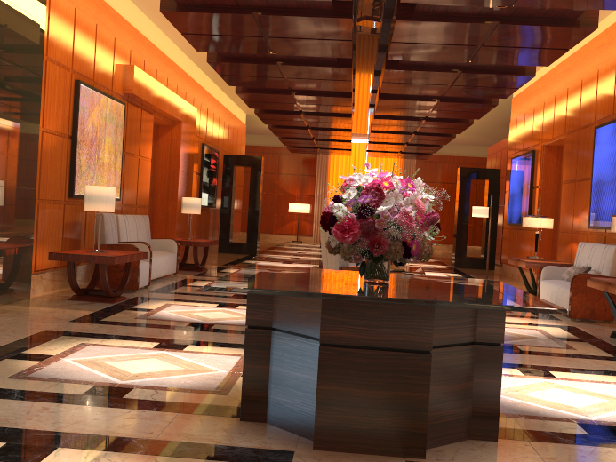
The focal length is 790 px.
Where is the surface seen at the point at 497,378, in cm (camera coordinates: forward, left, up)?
(401, -95, -74)

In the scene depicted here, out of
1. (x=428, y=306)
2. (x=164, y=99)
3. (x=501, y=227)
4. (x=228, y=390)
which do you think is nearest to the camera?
(x=428, y=306)

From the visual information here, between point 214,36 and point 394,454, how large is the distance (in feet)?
24.2

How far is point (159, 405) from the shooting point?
4294 mm

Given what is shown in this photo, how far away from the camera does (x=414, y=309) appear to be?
3630 millimetres

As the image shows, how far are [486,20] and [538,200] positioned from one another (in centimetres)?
678

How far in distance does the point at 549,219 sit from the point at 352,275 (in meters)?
8.06

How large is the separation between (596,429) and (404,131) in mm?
15350

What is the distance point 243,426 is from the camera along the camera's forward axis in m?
4.00

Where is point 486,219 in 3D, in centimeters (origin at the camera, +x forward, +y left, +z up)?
(1951, -439, 27)

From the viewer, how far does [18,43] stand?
7800mm

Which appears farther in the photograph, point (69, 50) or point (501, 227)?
point (501, 227)

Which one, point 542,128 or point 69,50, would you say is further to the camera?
point 542,128

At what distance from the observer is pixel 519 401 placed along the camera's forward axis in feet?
16.4

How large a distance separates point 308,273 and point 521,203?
1207 centimetres

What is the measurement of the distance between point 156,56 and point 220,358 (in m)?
8.89

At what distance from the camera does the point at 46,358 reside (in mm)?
5364

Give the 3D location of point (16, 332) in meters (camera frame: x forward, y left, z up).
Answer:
(6.31, 2.36, -0.82)

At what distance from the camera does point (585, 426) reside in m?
4.46

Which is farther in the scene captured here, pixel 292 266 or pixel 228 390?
pixel 292 266

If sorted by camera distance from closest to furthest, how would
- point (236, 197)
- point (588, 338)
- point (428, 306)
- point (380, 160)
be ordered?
point (428, 306) → point (588, 338) → point (236, 197) → point (380, 160)

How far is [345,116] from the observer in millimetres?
17346

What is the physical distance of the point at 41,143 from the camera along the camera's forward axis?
8.72 metres
